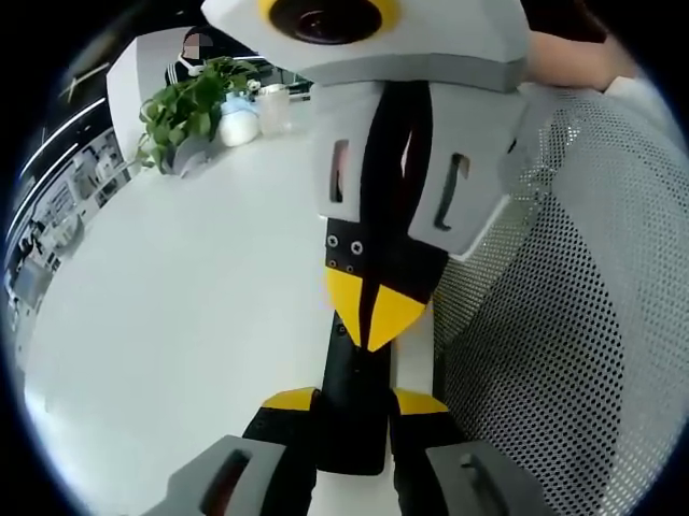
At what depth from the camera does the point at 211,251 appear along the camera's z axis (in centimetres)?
21.5

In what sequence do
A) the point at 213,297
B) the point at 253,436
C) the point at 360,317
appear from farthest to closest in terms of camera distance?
the point at 213,297
the point at 360,317
the point at 253,436

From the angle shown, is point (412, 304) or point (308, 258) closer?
point (412, 304)

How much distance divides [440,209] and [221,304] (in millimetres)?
184

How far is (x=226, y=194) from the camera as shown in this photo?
0.297 meters

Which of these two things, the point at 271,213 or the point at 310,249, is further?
the point at 271,213

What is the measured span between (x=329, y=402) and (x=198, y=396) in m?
0.105

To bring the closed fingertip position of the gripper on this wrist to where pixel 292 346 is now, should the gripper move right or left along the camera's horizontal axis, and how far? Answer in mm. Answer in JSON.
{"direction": "left", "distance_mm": 43}

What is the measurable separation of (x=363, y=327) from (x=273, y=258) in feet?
0.397

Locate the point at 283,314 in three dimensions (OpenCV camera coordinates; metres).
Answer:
(-0.056, 0.031, 0.168)

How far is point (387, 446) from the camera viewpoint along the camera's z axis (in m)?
0.095

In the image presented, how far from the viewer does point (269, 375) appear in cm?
13.7

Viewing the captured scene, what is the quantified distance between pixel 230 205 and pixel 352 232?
0.840ft

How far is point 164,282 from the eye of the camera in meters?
0.187

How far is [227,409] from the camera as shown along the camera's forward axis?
0.118 meters

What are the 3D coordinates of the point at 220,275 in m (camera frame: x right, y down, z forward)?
(-0.132, 0.001, 0.193)

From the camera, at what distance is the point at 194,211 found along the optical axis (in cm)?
27.4

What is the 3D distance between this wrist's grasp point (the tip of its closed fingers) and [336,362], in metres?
0.017

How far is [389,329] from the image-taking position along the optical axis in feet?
0.392

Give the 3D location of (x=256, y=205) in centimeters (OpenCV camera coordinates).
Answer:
(-12.9, -9.0, 26.7)

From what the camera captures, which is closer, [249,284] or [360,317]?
[360,317]

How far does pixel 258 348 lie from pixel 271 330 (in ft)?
0.057

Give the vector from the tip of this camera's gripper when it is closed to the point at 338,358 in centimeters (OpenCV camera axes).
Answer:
(-0.9, 0.3, 1.5)

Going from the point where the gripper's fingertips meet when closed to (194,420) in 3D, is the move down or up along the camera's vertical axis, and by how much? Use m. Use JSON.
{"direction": "down", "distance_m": 0.055}

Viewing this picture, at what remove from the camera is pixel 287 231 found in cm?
23.0

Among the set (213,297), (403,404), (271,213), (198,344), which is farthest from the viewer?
(271,213)

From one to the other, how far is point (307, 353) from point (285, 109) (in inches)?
22.23
